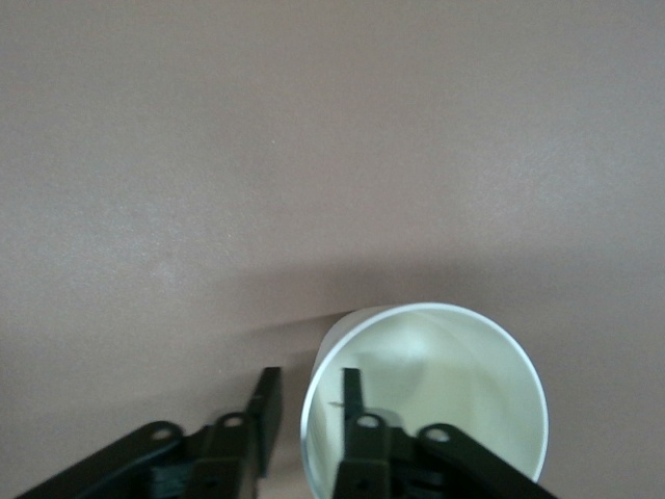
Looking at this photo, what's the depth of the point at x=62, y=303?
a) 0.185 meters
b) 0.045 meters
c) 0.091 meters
a) 0.185 meters
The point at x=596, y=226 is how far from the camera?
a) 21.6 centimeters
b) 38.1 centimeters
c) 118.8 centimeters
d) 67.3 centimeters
a) 21.6 centimeters
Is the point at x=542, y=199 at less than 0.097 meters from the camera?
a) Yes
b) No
b) No
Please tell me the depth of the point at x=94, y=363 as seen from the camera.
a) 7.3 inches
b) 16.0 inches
a) 7.3 inches
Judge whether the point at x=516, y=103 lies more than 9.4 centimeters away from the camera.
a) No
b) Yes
b) Yes
